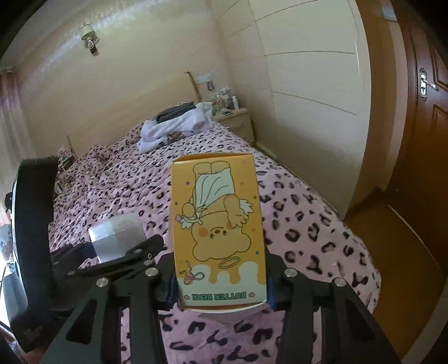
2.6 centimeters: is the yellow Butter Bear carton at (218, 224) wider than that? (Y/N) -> Y
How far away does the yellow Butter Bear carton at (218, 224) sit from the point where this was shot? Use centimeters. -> 8.2 centimeters
